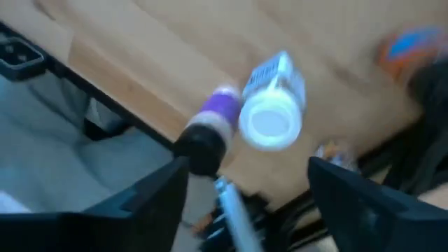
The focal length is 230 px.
How far off is the white-capped jar seen at column 271, row 115 from the fingertips in each gripper direction (centimetres)?
Answer: right 2 centimetres, up 1 centimetre, forward 6 centimetres
Is the target, the purple label seen at column 222, row 104, left or right of where the fingers are?
a: right
b: left
Answer: b: left
How far ahead of your fingertips is the purple label seen at column 222, row 104, counting only the way the gripper faces?
a: 23 centimetres
b: 13 centimetres
Answer: b: 13 centimetres
